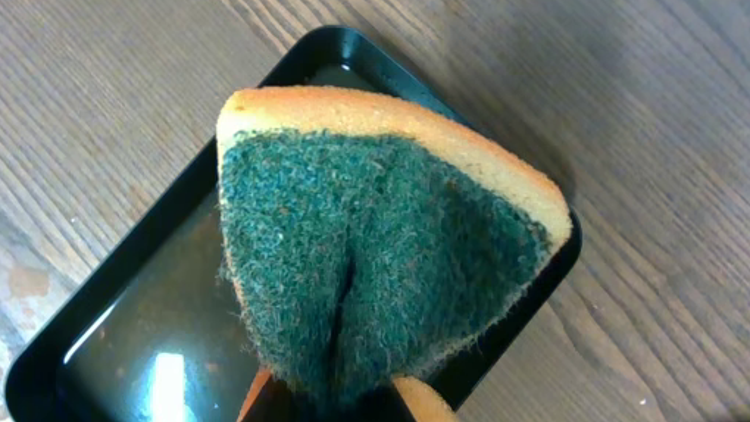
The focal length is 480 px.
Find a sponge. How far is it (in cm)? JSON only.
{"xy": [396, 227], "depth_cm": 7.3}
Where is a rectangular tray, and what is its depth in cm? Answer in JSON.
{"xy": [128, 380], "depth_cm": 28.1}
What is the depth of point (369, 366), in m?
0.075
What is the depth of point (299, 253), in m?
0.073
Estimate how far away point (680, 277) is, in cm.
28.6
